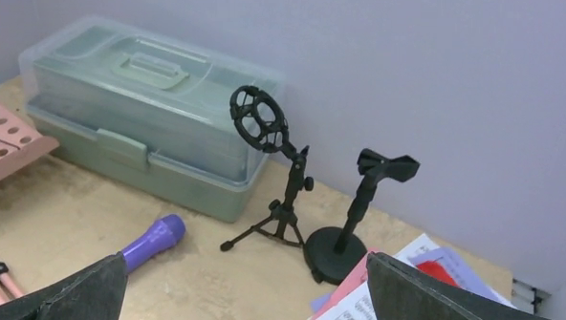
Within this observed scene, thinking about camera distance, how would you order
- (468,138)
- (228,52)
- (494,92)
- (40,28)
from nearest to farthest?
(494,92) < (468,138) < (228,52) < (40,28)

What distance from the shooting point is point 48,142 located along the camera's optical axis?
690mm

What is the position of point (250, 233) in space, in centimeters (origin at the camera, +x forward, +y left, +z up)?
(67.1, 5.5, -11.9)

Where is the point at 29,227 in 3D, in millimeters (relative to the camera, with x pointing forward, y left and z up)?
(645, 414, -111)

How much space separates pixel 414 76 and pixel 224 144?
303 mm

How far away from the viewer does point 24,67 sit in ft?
2.120

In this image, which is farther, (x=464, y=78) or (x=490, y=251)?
(x=490, y=251)

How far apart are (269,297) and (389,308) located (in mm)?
541

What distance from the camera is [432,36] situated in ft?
1.945

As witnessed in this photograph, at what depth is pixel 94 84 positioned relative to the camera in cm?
61.7

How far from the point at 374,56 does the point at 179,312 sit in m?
0.482

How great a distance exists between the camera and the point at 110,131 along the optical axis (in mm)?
639

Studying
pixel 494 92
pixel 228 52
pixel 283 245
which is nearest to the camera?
pixel 494 92

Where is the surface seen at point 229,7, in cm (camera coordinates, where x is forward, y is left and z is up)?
(70.5, 9.2, 26.2)

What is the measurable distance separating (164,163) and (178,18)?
0.300 m

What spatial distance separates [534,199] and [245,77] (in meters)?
0.490

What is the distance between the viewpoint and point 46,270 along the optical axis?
600mm

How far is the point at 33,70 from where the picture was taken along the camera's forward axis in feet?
2.110

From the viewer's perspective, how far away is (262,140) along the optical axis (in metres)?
0.573

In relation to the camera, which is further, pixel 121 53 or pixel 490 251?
pixel 490 251

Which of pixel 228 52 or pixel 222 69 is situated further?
pixel 228 52

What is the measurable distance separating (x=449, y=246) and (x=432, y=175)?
0.502 ft

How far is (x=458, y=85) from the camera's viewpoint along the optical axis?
615 mm
